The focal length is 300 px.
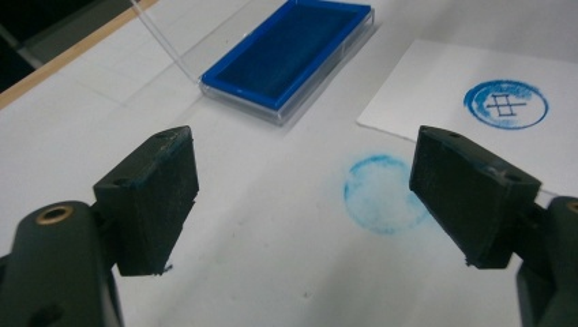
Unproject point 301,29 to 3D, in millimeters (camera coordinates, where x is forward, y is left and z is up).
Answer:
(256, -11, 117)

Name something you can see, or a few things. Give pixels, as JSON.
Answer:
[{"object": "faint blue ring", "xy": [382, 195]}]

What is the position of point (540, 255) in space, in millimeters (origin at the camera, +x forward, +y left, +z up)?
(60, -52, -19)

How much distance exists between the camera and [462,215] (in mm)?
74

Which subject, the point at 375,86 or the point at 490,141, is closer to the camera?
the point at 490,141

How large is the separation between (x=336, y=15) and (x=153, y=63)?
191 mm

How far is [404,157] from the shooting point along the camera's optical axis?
174 millimetres

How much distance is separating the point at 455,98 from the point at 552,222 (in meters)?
0.152

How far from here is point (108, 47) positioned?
1.166 feet

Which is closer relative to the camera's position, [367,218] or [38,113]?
[367,218]

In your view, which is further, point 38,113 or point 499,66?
point 38,113

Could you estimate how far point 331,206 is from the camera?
0.541 feet

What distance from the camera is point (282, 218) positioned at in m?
0.167

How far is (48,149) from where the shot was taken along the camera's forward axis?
0.257 metres

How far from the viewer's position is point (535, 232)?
0.063 metres

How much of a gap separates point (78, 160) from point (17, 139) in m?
0.095

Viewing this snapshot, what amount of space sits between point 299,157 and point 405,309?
4.04 inches

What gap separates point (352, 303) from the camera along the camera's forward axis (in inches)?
5.28
